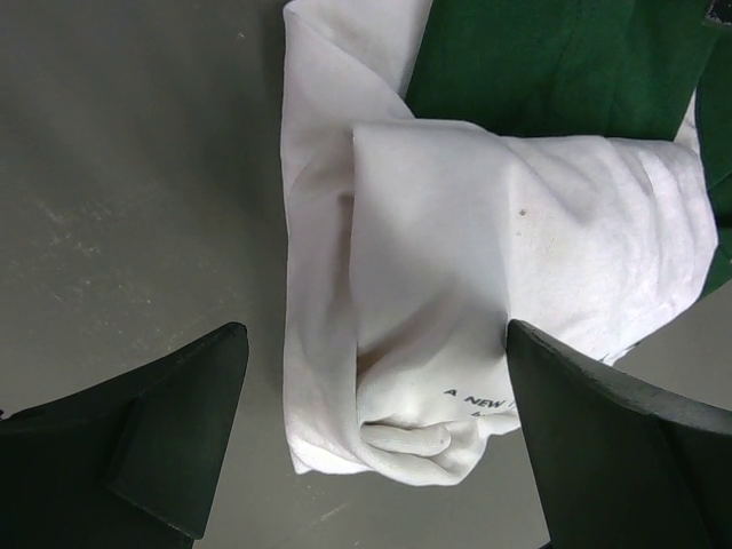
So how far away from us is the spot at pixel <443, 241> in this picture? 12.9 cm
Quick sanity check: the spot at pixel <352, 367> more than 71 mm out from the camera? yes
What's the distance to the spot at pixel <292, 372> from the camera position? 15.3 cm
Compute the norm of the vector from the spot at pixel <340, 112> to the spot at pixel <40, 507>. 12.5 cm
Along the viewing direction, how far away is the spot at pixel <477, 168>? 13.1 cm
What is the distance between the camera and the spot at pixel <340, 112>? 14.6 cm
